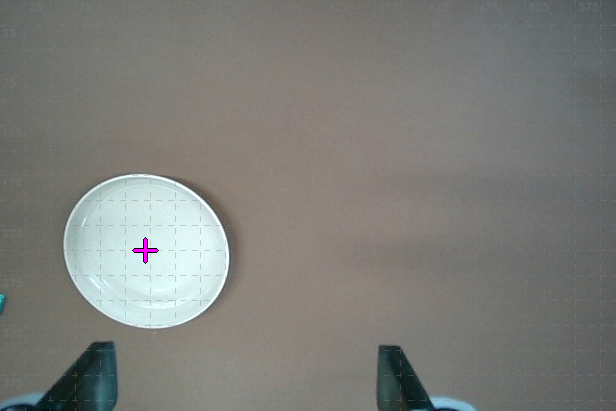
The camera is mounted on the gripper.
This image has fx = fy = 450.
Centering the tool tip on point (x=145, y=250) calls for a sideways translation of 15.2 centimeters left.
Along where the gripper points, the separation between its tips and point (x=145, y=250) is 38.5 centimeters.
